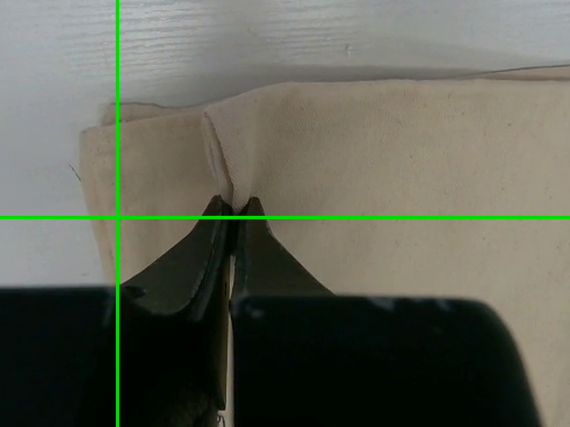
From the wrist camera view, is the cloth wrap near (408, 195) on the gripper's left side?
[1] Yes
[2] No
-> 2
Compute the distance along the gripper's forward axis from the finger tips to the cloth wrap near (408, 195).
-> 0.018 metres
